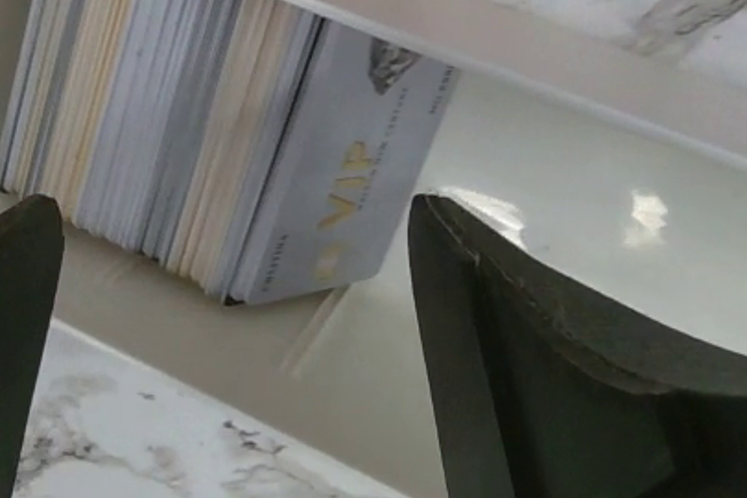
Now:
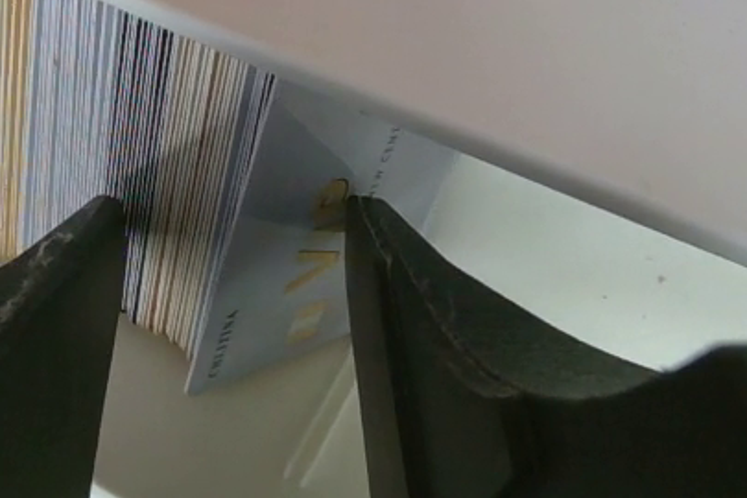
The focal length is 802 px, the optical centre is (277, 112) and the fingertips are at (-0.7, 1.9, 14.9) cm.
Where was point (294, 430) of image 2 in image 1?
[292, 336]
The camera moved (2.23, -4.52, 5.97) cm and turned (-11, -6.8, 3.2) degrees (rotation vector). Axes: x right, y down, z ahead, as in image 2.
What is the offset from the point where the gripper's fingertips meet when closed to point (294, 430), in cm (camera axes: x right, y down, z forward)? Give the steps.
In image 1: (292, 336)
Lens distortion: small
With the camera's turn undone = (292, 336) rotated by (11, 6.8, -3.2) degrees = (394, 174)
Shift in y = 174 - 430 = -256 px
Pixels from centre = 174 - 112 = 62 px
Depth = (focal length * move down - pixels from centre * move ahead) / shift = (802 * (-4.52) - 62 * 5.97) / (-256) = (-3625.04 - 370.14) / (-256) = -3995.18 / (-256) = 15.6 cm
Right of the camera = (x - centre x) * depth / focal length = (294 - 277) * 15.6 / 802 = 0.3 cm
Down from the camera = (y - centre y) * depth / focal length = (430 - 112) * 15.6 / 802 = 6.2 cm
Offset = (right, down, depth) - fingertips = (0.3, 6.2, 15.6) - (-0.7, 1.9, 14.9) = (1.0, 4.3, 0.7) cm
Between the fingers? no
